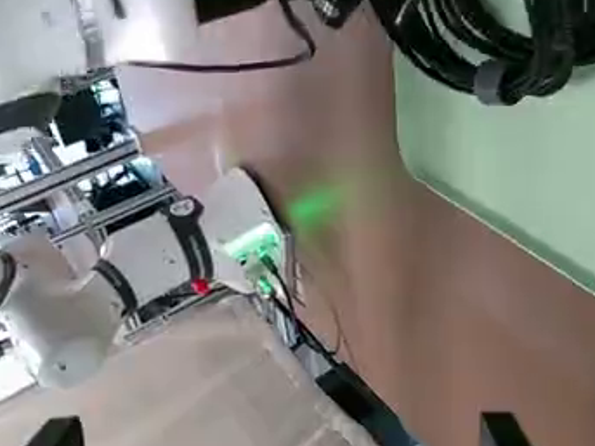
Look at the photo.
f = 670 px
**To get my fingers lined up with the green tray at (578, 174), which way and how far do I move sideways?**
188 mm right.

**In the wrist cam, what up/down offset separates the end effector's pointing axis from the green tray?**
22 mm up.

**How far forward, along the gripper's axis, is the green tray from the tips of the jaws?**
Around 329 mm.

